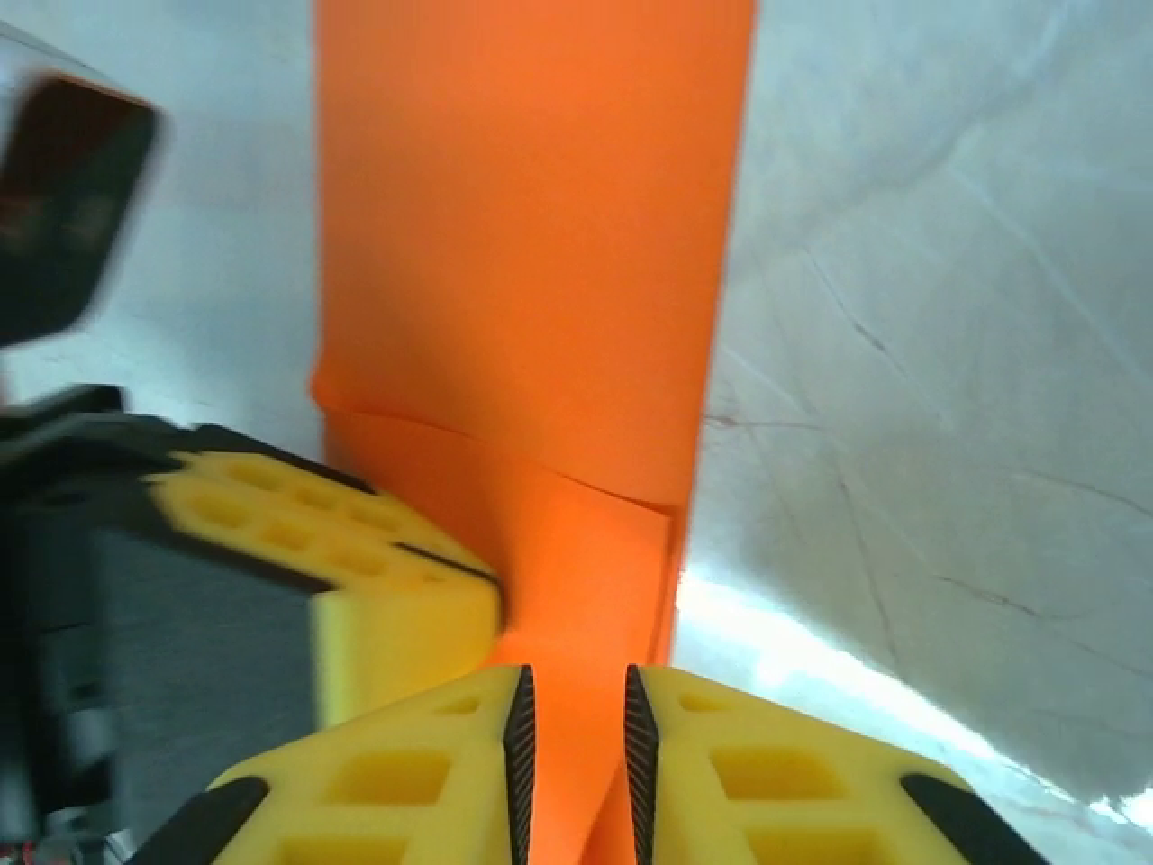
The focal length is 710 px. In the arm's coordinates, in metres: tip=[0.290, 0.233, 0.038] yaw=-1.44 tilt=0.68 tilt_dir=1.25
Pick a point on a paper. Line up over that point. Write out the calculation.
Paper: at (543, 236)
Going straight down, the gripper lands at: (686, 619)
Gap right in the image ≈ -0.028 m
Gap up in the image ≈ 0.062 m
Image right, in the arm's axes = (cos(yaw), sin(yaw)) = (cos(-1.44), sin(-1.44)) = (0.130, -0.991)
Image up, in the arm's axes = (-sin(yaw), cos(yaw)) = (0.991, 0.130)
Move = gap right · image right + gap up · image up = -0.028 · (0.130, -0.991) + 0.062 · (0.991, 0.130) = (0.058, 0.036) m
New position = tip + move = (0.290, 0.233) + (0.058, 0.036) = (0.348, 0.269) m
Length of the move = √(0.058² + 0.036²) = 0.068 m
Lined up before the move (within 0.02 m)? 0.068 ≥ 0.02, so no
